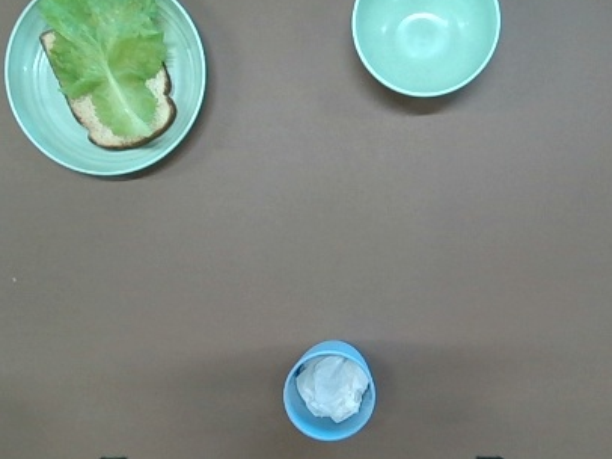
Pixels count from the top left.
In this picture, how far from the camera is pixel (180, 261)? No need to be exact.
0.61 m.
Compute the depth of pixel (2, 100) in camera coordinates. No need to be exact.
0.62 m.
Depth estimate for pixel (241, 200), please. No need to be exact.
0.60 m.
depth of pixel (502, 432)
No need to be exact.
0.59 m.
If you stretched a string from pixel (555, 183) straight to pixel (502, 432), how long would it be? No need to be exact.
0.26 m.
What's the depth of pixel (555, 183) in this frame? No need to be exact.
0.58 m.
